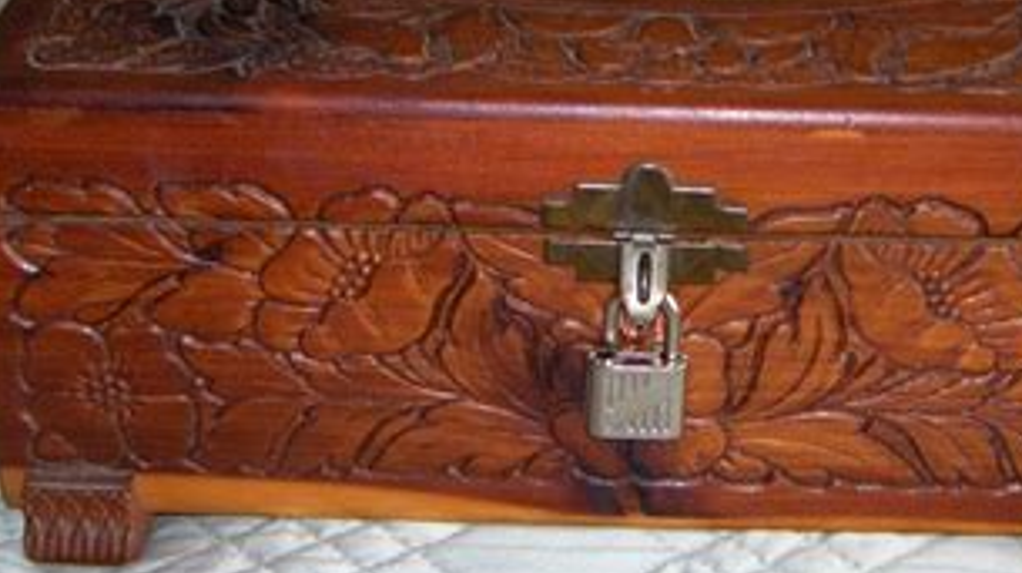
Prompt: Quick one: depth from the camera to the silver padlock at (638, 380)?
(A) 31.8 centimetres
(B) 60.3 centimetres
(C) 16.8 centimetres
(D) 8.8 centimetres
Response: B

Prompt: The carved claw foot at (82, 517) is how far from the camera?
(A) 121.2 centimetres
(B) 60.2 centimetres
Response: B

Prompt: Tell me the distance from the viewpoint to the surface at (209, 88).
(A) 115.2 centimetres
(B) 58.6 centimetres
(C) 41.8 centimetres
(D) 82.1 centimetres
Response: B

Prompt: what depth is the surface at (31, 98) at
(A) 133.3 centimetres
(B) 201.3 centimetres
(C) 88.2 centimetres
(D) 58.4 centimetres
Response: D

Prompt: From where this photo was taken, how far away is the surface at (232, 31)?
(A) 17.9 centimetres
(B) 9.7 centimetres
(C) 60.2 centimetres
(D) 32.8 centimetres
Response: C

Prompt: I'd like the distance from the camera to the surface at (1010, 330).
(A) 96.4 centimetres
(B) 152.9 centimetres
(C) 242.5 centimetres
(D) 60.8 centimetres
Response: D

